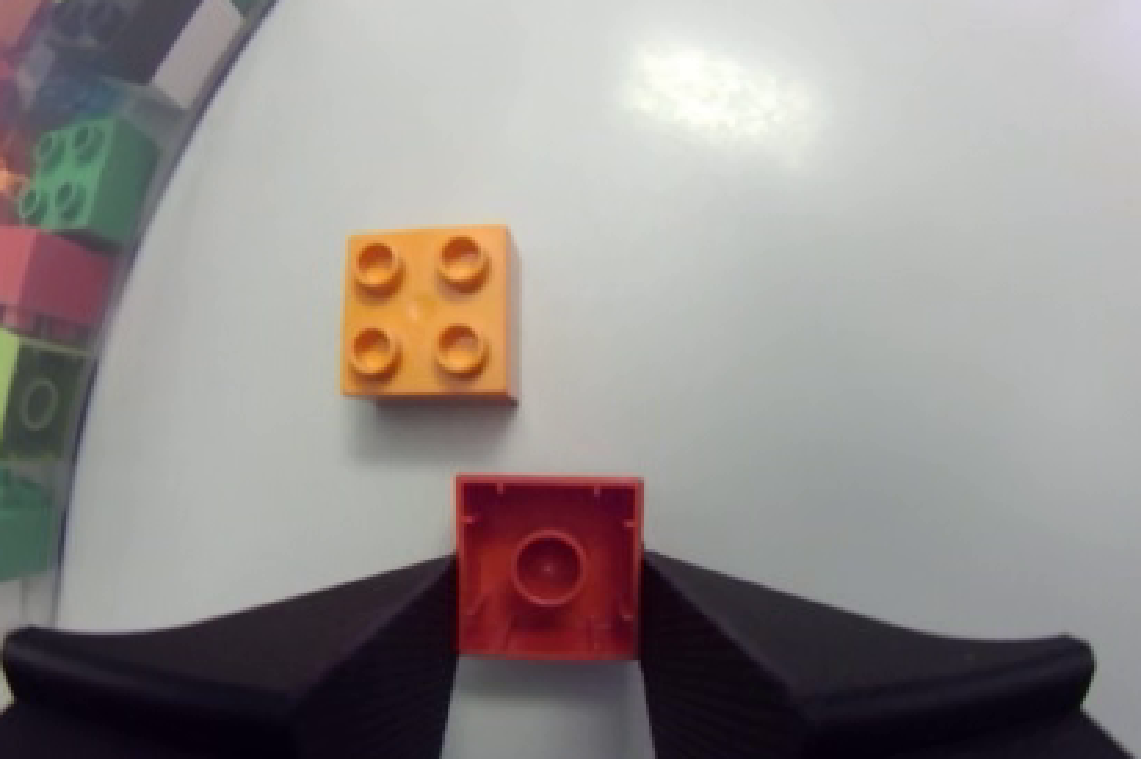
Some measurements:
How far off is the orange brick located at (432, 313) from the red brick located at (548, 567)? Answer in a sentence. It's about 5.0 centimetres.
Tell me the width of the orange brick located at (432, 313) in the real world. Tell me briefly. Probably around 3.2 centimetres.
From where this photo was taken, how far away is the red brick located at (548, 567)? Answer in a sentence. I'd say 10.6 centimetres.
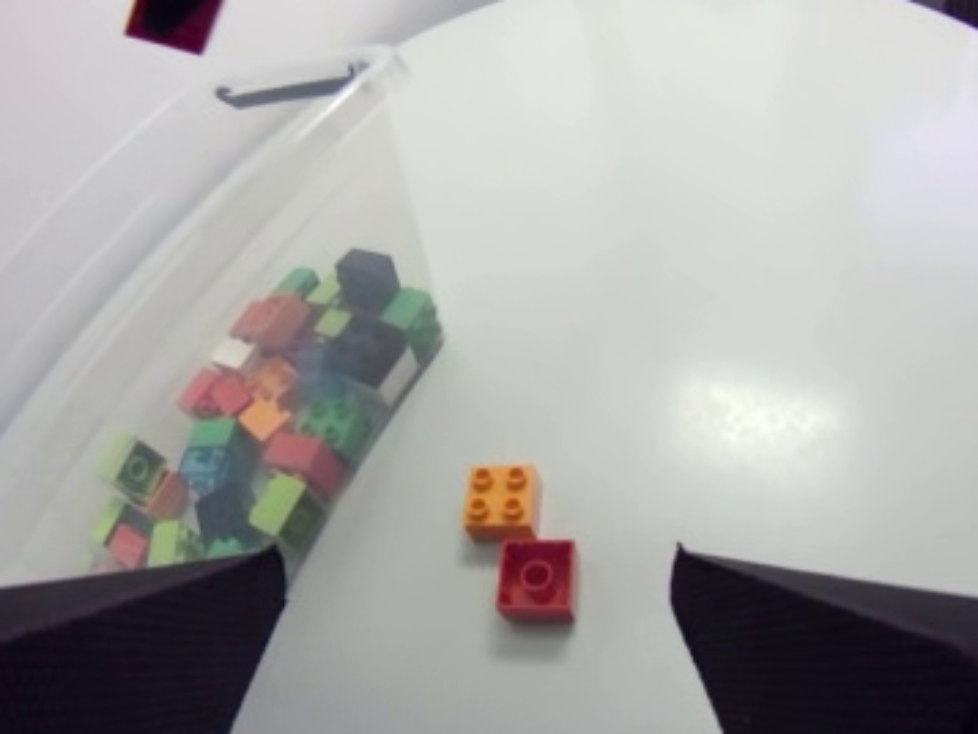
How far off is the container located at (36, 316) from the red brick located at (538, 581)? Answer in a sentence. It's about 30.5 centimetres.
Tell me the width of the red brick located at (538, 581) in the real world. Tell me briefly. Probably around 3.3 centimetres.
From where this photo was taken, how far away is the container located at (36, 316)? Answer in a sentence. I'd say 28.6 centimetres.
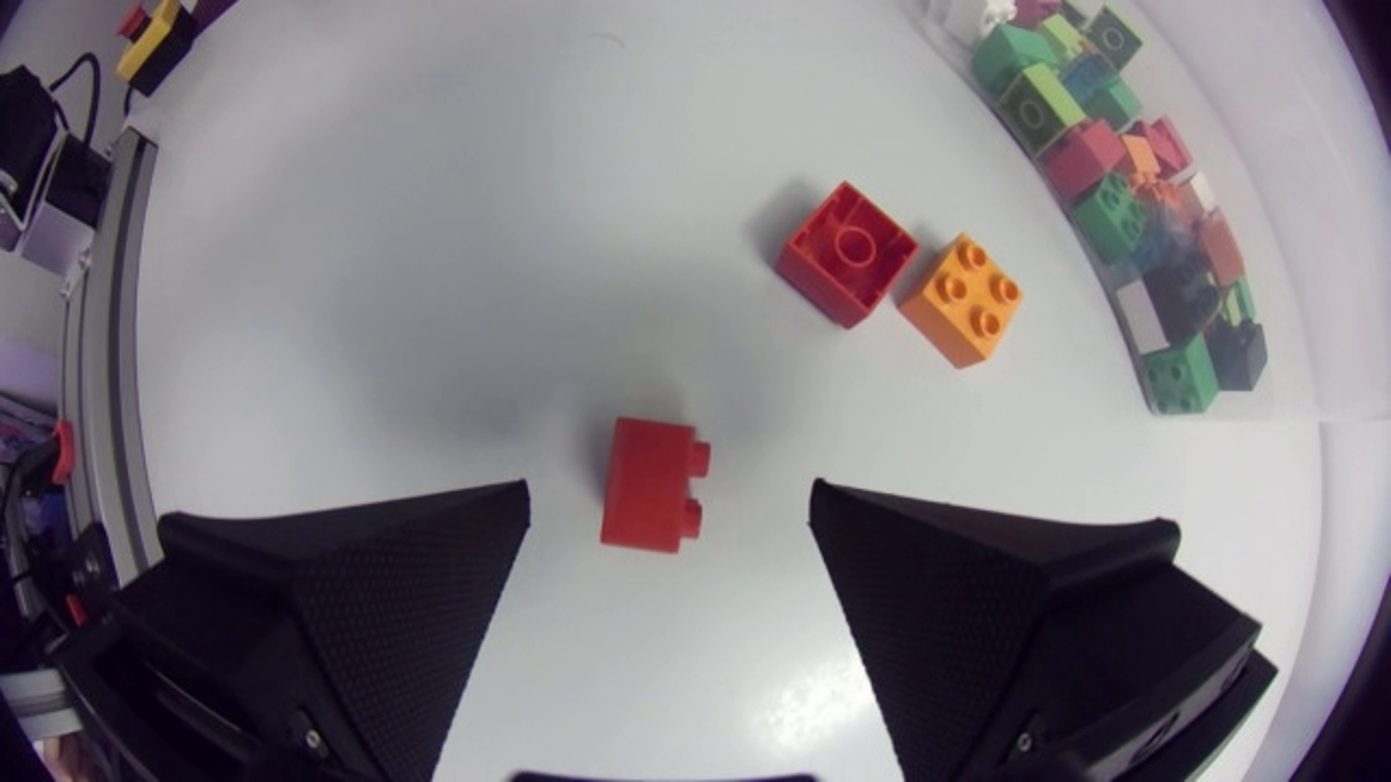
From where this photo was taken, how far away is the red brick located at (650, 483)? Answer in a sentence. I'd say 11.5 centimetres.
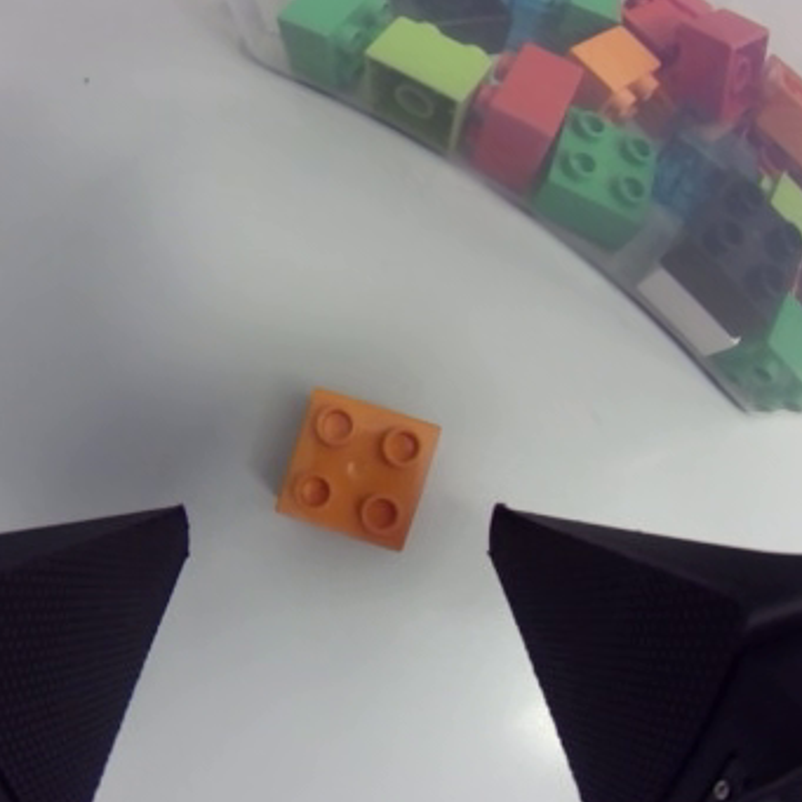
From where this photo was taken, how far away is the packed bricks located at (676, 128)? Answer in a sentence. I'd say 8.0 centimetres.
